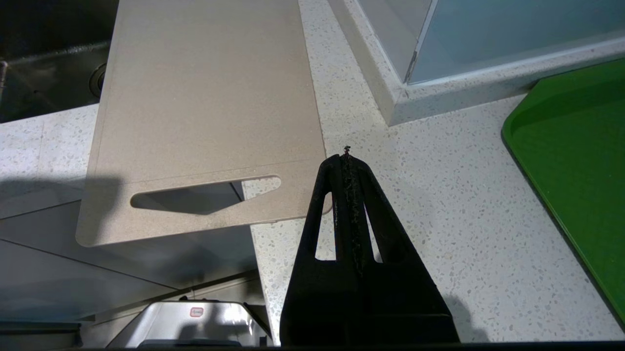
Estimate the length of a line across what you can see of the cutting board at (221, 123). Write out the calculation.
Actual span ≈ 25.3 cm
Opposite edges: (96, 123), (320, 123)
Apparent span = 320 - 96 = 224 px
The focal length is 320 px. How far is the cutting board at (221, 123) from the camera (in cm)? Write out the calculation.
Distance from the camera = focal length × actual span / apparent span = 320 × 25.3 / 224 = 36.1 cm
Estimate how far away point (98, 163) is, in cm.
33.2
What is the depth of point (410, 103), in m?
0.319
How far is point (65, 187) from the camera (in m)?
0.327
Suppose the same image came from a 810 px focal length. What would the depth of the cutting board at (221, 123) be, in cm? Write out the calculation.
Distance from the camera = focal length × actual span / apparent span = 810 × 25.3 / 224 = 91.5 cm
